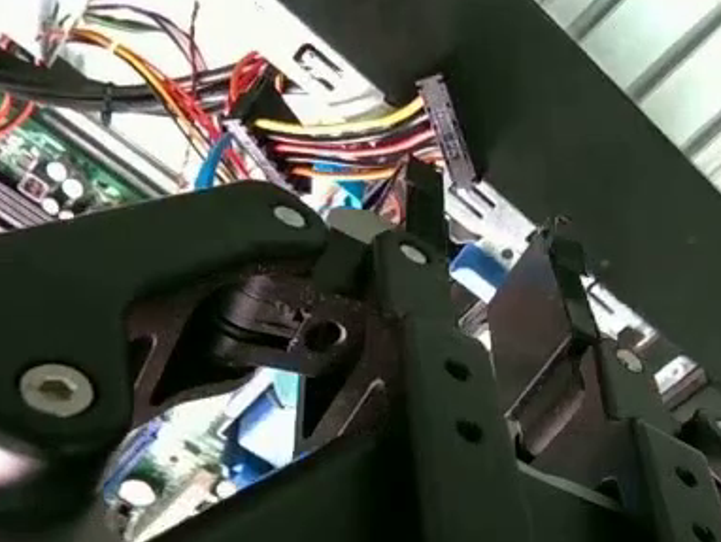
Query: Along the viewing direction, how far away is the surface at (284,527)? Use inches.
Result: 2.7 in.
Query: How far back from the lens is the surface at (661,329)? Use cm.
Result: 18.9 cm.
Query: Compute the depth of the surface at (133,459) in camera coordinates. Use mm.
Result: 435 mm.
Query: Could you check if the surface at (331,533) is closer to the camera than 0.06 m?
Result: No.
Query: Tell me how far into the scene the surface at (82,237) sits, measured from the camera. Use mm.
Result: 89 mm.
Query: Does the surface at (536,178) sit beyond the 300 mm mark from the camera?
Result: No.
